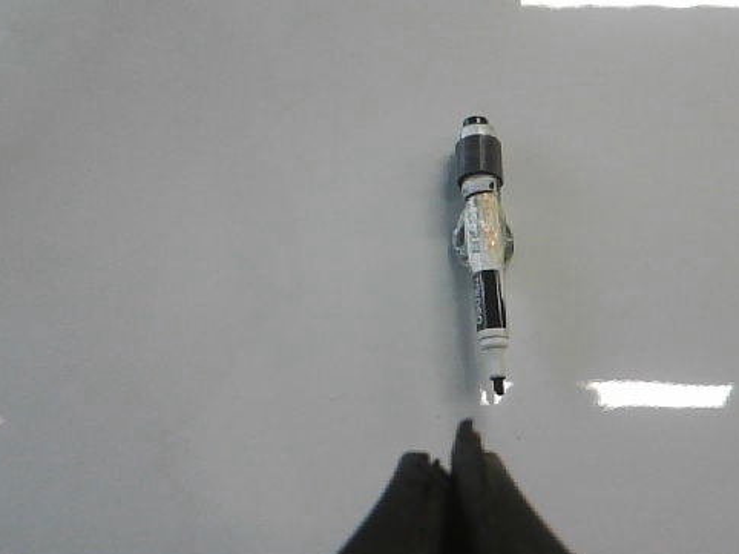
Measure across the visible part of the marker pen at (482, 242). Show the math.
Actual size ≈ 12.5 cm
Opposite edges: (482, 117), (482, 373)
Size in pixels = 373 − 117 = 256 px
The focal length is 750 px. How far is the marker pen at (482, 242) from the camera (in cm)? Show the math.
Distance = focal length × actual size ÷ size in pixels = 750 × 12.5 ÷ 256 = 36.6 cm
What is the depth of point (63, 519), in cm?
36.1
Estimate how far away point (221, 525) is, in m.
0.364
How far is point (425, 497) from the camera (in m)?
0.108
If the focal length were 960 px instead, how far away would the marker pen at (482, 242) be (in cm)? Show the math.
Distance = focal length × actual size ÷ size in pixels = 960 × 12.5 ÷ 256 = 46.9 cm
